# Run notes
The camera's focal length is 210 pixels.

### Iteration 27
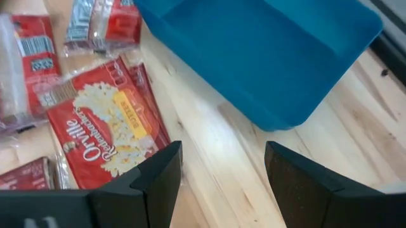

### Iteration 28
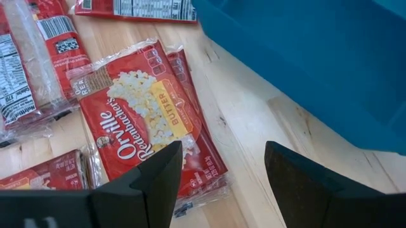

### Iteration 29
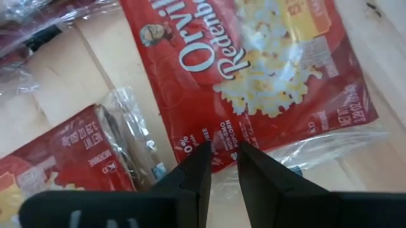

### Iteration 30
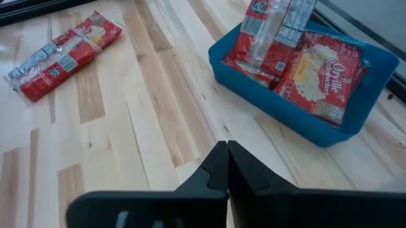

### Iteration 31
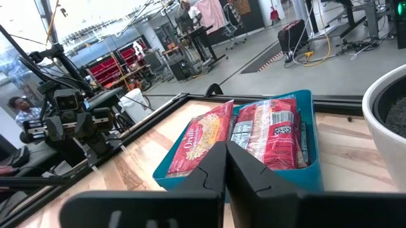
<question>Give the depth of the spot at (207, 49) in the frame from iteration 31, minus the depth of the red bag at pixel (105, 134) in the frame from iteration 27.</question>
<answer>5205 mm</answer>
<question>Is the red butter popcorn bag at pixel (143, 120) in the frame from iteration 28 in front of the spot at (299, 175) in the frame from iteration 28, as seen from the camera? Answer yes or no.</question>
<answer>No</answer>
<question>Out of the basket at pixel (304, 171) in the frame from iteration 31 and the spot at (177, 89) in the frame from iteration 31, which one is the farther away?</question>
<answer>The spot at (177, 89) in the frame from iteration 31</answer>
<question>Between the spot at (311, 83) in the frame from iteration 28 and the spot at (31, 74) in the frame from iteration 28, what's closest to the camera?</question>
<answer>The spot at (311, 83) in the frame from iteration 28</answer>
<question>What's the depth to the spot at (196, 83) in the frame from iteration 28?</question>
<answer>Around 242 mm</answer>
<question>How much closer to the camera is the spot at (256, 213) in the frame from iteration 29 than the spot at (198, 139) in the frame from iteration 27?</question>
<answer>176 mm</answer>
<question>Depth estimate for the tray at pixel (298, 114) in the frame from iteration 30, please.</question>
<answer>Around 297 mm</answer>
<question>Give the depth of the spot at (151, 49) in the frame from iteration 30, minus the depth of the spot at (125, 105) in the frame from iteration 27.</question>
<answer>238 mm</answer>
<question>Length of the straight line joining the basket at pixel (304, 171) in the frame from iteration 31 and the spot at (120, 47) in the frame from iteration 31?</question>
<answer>Around 5290 mm</answer>
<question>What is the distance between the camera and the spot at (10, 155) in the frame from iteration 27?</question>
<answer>Around 243 mm</answer>
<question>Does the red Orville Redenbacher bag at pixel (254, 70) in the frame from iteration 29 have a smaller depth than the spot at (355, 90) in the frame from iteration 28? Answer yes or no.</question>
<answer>Yes</answer>
